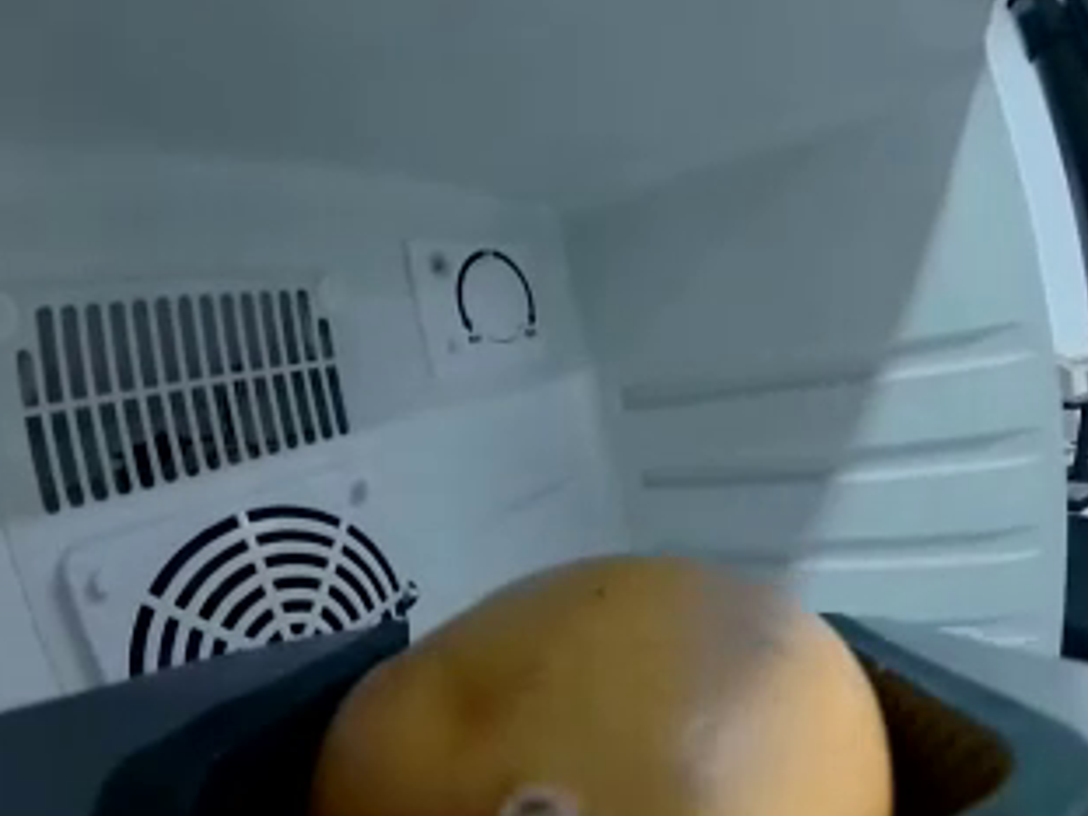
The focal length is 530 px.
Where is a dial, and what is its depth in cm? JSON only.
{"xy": [495, 302], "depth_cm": 21.8}
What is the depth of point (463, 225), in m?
0.208
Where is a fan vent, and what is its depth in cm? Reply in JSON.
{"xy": [229, 590], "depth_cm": 11.0}
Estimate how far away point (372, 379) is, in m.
0.164
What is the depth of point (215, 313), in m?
0.124
